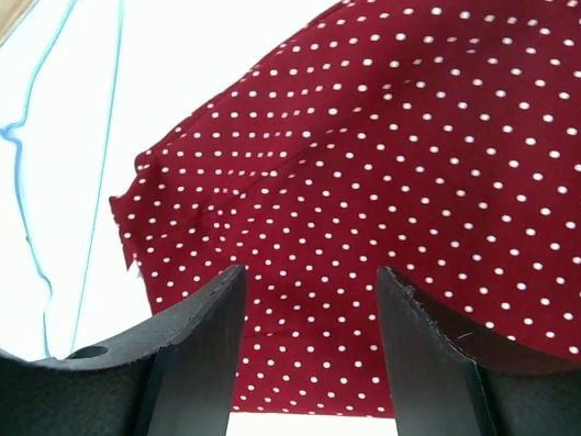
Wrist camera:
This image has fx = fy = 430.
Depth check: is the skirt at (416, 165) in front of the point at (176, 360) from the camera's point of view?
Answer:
no
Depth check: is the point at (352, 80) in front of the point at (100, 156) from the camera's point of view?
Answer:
yes
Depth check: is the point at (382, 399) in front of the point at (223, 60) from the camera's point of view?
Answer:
yes
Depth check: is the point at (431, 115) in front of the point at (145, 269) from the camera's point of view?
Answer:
yes
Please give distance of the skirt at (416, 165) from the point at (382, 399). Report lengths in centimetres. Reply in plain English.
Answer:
~13.6 centimetres
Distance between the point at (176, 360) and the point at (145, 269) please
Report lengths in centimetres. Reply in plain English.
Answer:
The distance is about 25.3 centimetres.
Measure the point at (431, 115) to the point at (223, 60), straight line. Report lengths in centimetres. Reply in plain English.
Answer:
About 17.4 centimetres, straight-line.
